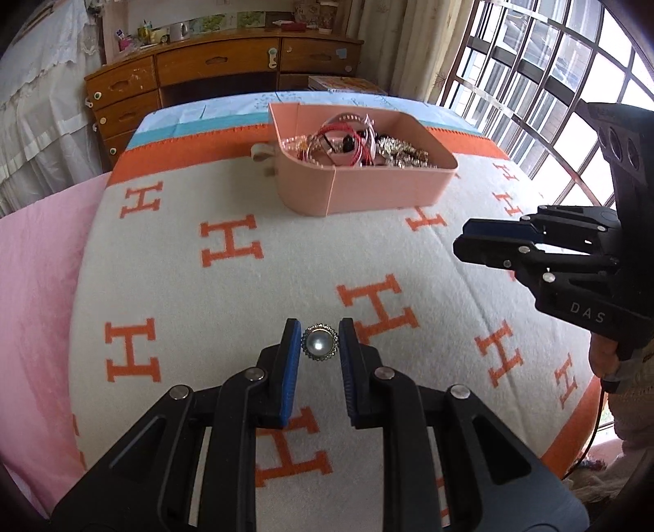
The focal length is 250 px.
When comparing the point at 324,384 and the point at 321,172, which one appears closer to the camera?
the point at 324,384

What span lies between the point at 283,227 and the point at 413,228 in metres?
0.114

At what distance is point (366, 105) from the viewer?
1.250 ft

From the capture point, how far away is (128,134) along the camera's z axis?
76.1 centimetres

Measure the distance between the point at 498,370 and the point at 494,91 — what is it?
87.7 centimetres

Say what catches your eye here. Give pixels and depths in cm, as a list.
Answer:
- blanket (229, 295): 15.8 cm
- pearl brooch (320, 343): 12.4 cm

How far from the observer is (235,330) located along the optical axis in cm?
14.5

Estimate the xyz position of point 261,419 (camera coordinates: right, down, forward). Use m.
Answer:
(-0.019, 0.051, 0.065)

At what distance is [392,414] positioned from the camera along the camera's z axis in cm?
6.0

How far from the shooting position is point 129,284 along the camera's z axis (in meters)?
0.149

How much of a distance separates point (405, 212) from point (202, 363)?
0.680 ft

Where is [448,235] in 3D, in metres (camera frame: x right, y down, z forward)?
(0.121, -0.020, 0.215)

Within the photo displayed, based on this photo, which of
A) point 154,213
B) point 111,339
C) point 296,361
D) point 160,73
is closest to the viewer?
point 296,361

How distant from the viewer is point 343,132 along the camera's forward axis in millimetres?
278

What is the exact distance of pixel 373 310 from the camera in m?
0.165

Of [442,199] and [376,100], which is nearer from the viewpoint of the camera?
[442,199]

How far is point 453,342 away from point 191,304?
0.184 m

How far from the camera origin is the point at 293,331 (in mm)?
108
